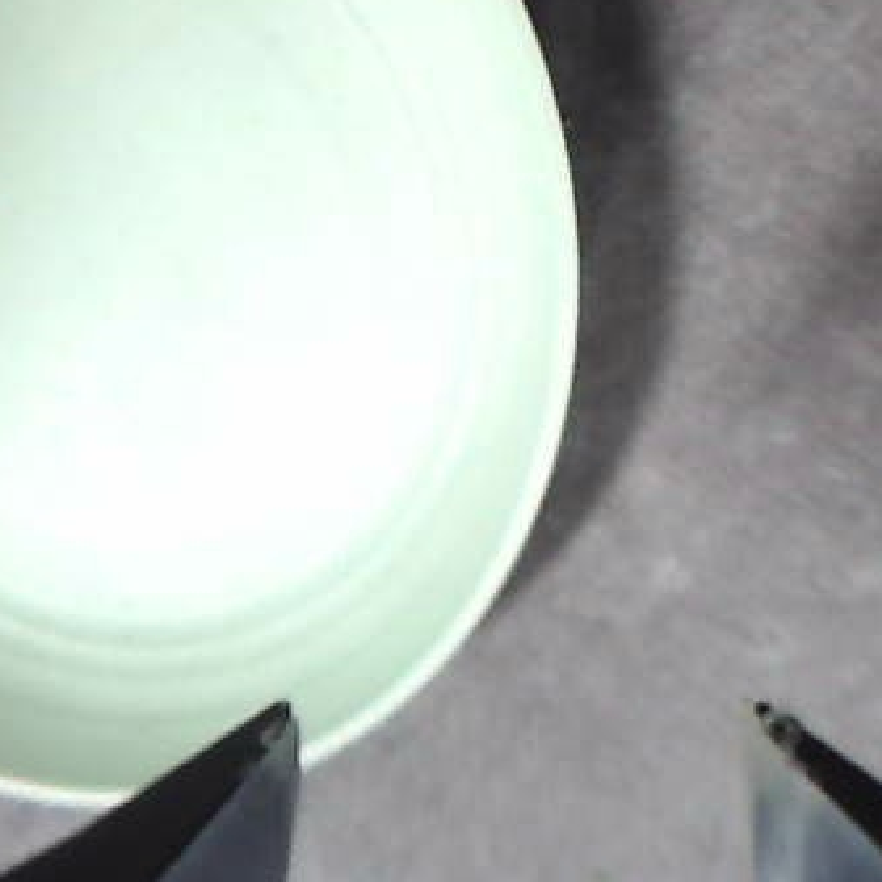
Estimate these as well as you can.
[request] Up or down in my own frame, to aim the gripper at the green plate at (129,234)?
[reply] up
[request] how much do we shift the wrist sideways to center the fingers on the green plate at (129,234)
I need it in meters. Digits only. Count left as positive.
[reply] 0.078
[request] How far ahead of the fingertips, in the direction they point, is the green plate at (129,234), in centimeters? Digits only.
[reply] 11.6
